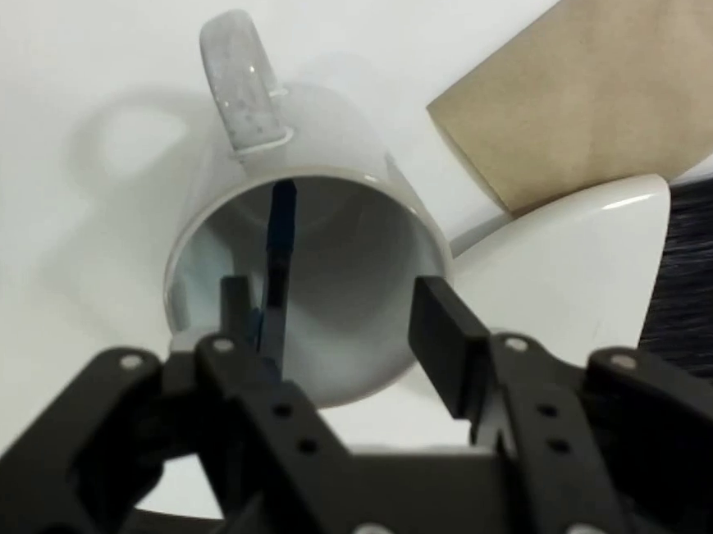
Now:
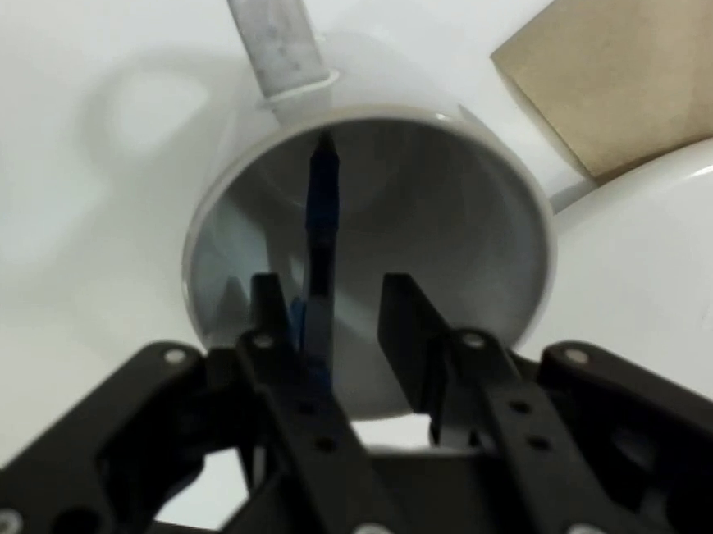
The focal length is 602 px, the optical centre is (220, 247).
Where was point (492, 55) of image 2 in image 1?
[428, 106]
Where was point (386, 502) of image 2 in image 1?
on the gripper
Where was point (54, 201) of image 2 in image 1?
[45, 214]
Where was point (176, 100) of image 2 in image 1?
[158, 132]
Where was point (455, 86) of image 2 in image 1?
[397, 131]
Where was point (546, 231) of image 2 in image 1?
[446, 267]
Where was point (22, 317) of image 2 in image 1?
[10, 317]
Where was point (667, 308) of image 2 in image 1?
[568, 323]
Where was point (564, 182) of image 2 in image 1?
[484, 216]
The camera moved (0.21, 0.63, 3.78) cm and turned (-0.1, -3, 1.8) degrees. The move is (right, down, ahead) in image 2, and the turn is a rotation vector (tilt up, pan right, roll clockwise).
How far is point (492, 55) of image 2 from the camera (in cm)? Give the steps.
Match in image 1: (428, 106)
Lens distortion: small
Without the rotation = (428, 106) rotated by (0.1, 3, -1.8) degrees = (459, 95)
Parallax in y = 95 − 55 = 40 px
Pixels from centre = 95 − 247 = -152 px
Depth = (focal length × move down − pixels from centre × move ahead) ÷ parallax = (602 × 0.63 − (-152) × 3.78) ÷ 40 = (379.26 − (-574.56)) ÷ 40 = 953.82 ÷ 40 = 23.8 cm
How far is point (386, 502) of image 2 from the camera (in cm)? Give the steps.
Match in image 1: it moves with the camera, so can't triangulate
Depth ≈ 7.5 cm
